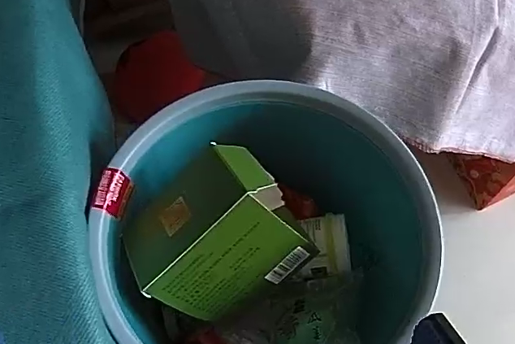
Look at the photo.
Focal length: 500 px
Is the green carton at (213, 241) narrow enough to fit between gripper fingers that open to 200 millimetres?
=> Yes.
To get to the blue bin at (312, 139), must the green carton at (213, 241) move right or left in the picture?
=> Right.
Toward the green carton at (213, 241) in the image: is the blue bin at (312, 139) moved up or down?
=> Down.
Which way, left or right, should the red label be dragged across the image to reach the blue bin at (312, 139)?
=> Right.
